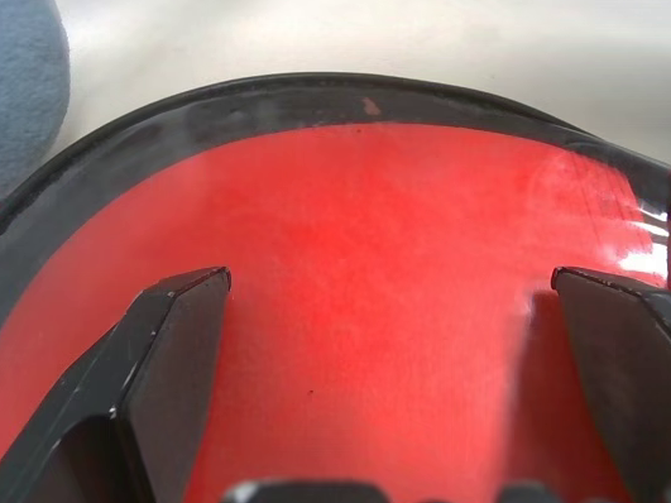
What's the distance to the spot at (x=437, y=314) from the camera position in cm? Leave out the unit.
10.6
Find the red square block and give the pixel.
red square block not visible
How far back from the lens is the spot at (x=469, y=24) in cm? Leave out the unit.
25.0
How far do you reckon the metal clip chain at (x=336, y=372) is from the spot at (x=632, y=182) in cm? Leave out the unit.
metal clip chain not visible
Judging from the image, how far is the spot at (x=62, y=266) from the smooth red panel at (x=379, y=316) in cm? Leave out the unit.
7.4
